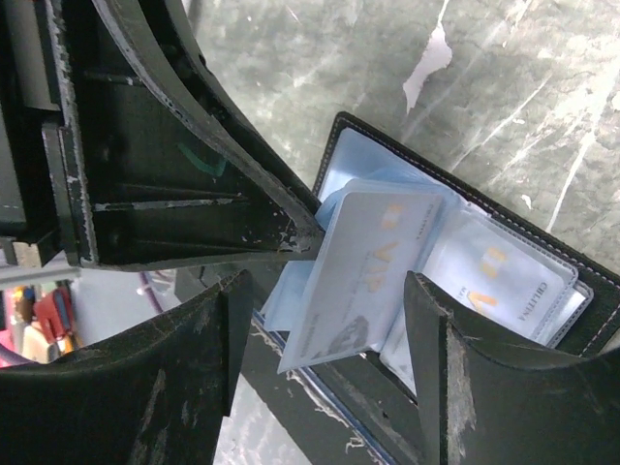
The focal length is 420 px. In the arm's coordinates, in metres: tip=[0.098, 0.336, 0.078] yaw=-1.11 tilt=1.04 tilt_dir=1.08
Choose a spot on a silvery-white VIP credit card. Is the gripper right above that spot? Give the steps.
Silvery-white VIP credit card: pixel (380, 228)
Going straight down, the gripper lands at: (427, 262)
Offset right in the picture ≈ -0.001 m
Offset up in the picture ≈ 0.017 m
Picture right, in the arm's axes = (cos(yaw), sin(yaw)) = (cos(-1.11), sin(-1.11)) = (0.445, -0.896)
Picture up, in the arm's axes = (-sin(yaw), cos(yaw)) = (0.896, 0.445)
Move = offset right * picture right + offset up * picture up = -0.001 * (0.445, -0.896) + 0.017 * (0.896, 0.445) = (0.015, 0.008) m
New position = tip + move = (0.098, 0.336) + (0.015, 0.008) = (0.113, 0.344) m
Length of the move = sqrt(0.015^2 + 0.008^2) = 0.017 m
Lined up (within 0.02 m)? 0.017 < 0.02, so yes
